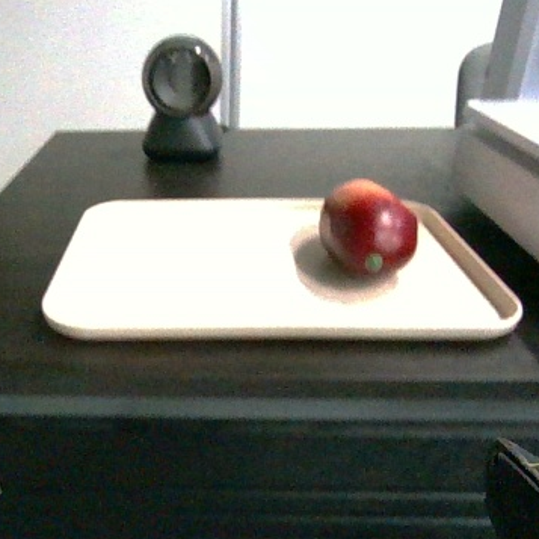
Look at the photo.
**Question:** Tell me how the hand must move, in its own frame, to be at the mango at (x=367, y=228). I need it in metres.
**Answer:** right: 0.118 metres, down: 0.084 metres, forward: 0.312 metres

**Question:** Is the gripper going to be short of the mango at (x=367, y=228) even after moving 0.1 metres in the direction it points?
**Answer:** yes

